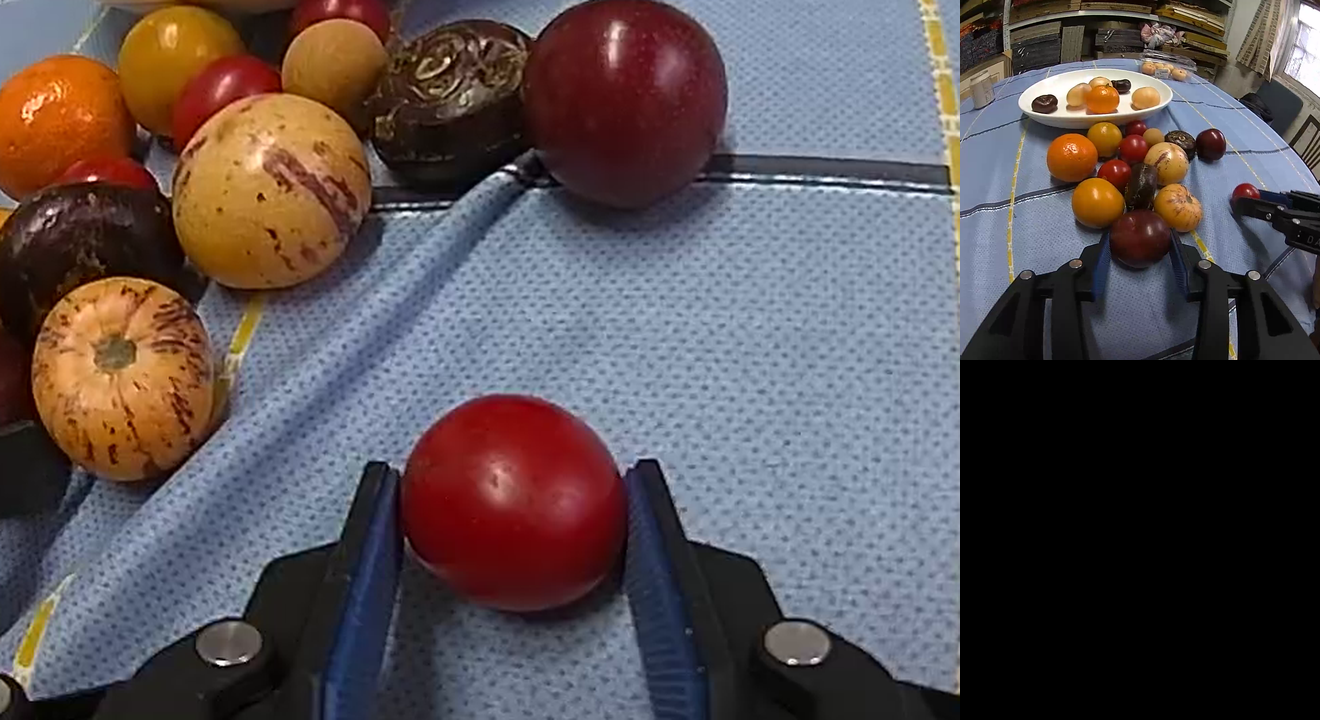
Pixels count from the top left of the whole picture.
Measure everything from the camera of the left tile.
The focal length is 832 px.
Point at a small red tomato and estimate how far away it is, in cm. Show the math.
Position in the image: (514, 503)
Opposite edges: (401, 505), (627, 505)
Span in the image = 627 - 401 = 226 px
Real span: about 3.1 cm
Distance from the camera = focal length * real span / span in the image = 832 * 3.1 / 226 = 11.4 cm
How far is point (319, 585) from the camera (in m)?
0.088
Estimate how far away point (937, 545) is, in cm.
11.0
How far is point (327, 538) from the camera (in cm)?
14.1
